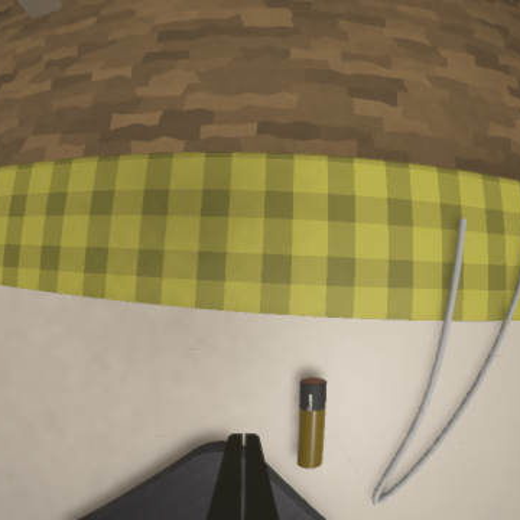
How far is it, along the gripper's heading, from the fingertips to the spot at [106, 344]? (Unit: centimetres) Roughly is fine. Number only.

11

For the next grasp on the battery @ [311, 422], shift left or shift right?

right

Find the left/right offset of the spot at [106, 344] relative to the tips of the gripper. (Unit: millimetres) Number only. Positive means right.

-82

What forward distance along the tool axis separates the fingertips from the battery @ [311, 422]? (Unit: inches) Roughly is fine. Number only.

3

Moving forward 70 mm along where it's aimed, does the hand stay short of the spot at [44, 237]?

yes

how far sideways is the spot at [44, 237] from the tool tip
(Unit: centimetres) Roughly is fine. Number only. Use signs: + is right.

-13

